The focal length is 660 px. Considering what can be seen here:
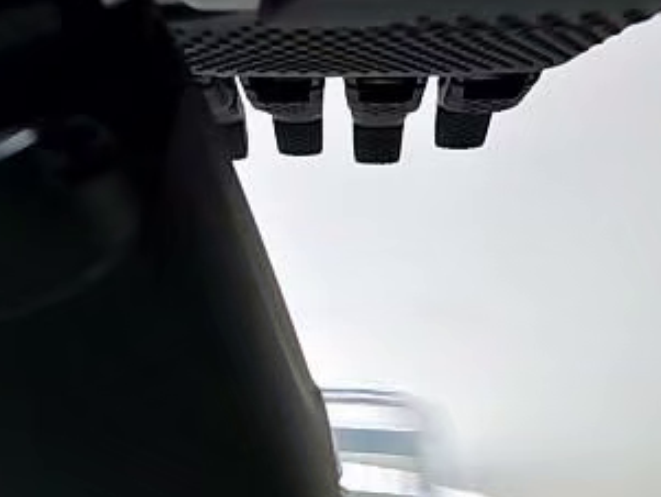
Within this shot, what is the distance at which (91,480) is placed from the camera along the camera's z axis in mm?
64

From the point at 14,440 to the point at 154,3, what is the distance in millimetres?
42

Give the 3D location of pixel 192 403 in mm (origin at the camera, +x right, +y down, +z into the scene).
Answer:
(-13, 14, 62)

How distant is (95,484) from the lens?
0.064 m

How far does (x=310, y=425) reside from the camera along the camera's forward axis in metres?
0.073

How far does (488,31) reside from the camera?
0.254ft

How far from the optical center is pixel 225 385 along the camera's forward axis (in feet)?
0.205

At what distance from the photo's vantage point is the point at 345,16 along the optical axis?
70 millimetres

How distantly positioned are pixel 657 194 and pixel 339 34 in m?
0.599

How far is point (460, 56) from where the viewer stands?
0.284 feet

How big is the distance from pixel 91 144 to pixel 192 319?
1.7cm

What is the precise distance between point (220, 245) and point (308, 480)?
0.029 meters

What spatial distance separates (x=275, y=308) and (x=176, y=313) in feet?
0.045

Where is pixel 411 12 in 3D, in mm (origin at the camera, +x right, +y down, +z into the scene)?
(8, -25, 70)

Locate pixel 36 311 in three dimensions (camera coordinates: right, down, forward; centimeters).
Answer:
(-2.5, 0.5, 5.6)

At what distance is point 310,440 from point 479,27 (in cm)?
5.0

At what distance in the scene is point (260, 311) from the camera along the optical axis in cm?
6.6

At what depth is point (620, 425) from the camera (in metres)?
0.656
